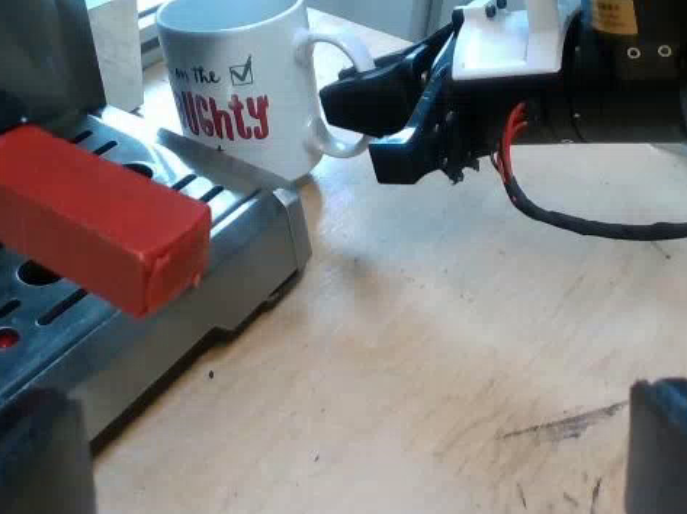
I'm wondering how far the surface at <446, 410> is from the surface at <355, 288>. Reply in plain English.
Estimated: 8.9 centimetres.
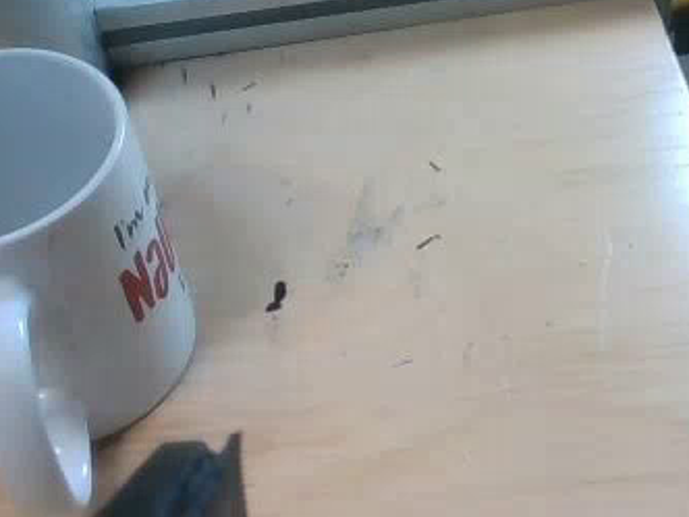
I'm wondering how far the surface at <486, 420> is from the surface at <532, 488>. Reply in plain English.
Estimated: 2.8 centimetres.
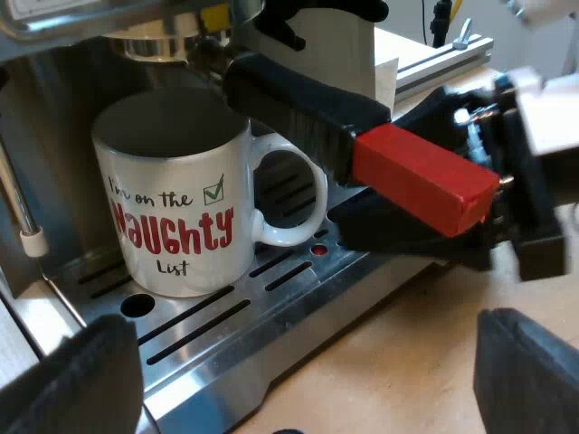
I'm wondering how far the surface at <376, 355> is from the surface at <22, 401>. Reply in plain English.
Estimated: 29.3 centimetres.
